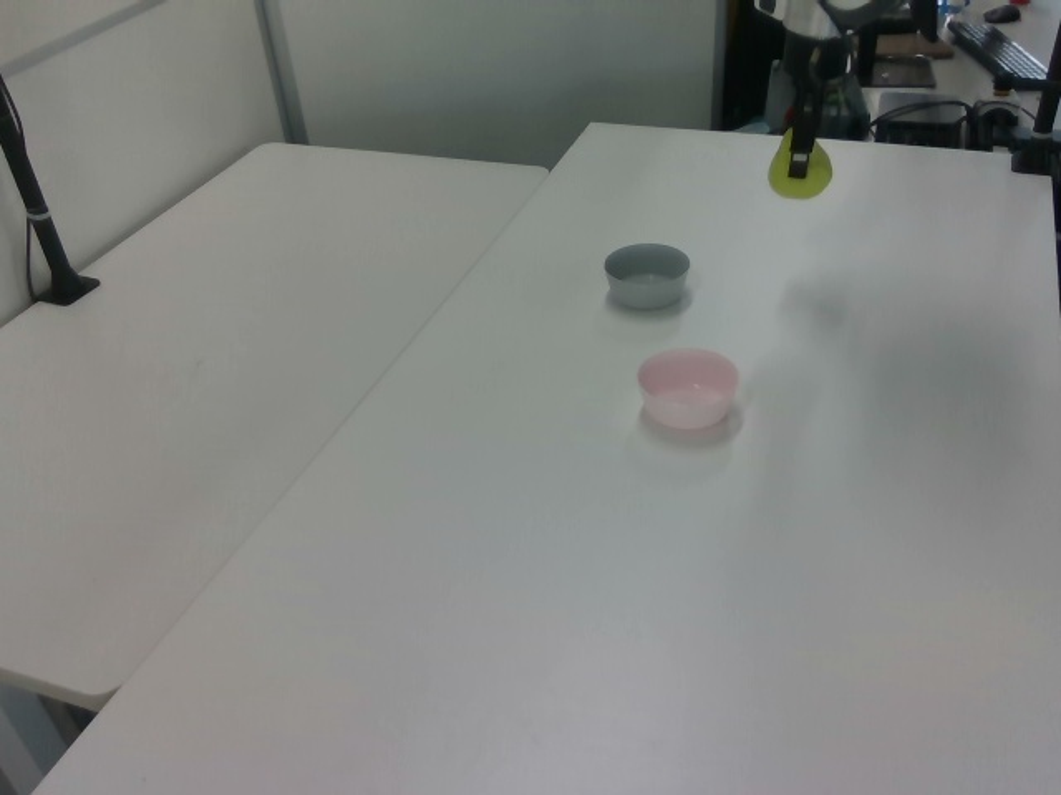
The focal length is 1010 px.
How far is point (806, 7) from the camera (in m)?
1.132
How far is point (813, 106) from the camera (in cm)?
120.0
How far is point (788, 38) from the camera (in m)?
1.183
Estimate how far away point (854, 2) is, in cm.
100.2
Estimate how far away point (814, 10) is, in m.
1.129
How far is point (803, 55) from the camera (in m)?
1.171
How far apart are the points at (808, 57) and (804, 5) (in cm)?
6.0
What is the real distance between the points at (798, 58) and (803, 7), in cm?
6.1
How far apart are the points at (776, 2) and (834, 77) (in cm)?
11.0
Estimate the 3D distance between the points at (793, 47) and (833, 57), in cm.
4.7
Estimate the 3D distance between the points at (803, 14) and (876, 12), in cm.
14.5
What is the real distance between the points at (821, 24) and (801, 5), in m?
0.030
